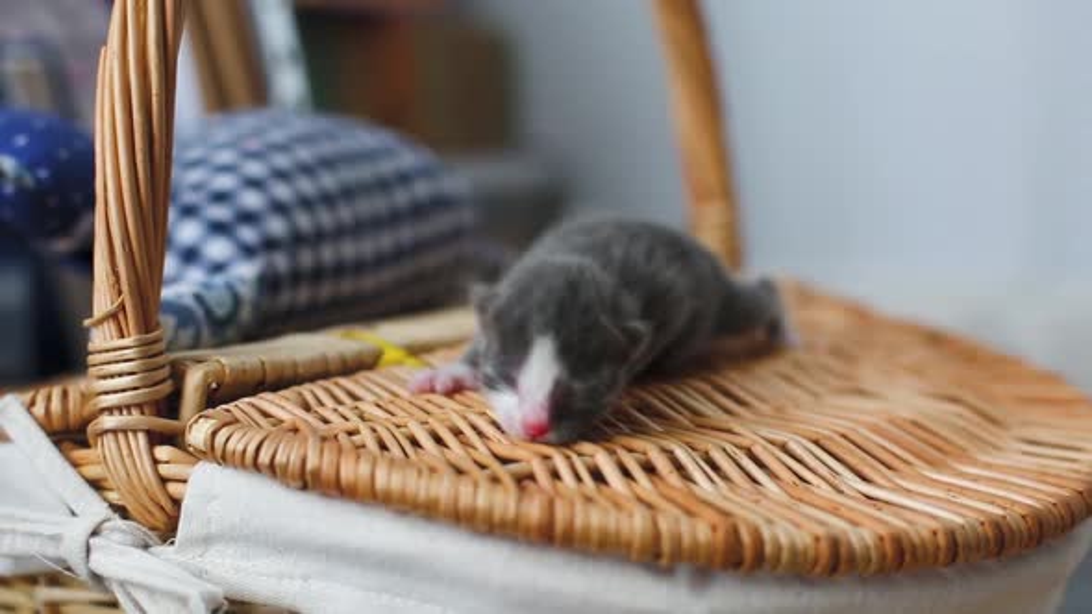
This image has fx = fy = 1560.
Query: Please check if the gray and white kitten's width goes beyond 2 cm. (yes/no)
Result: Yes.
Query: the depth at the gray and white kitten?
Result: 42.3 cm.
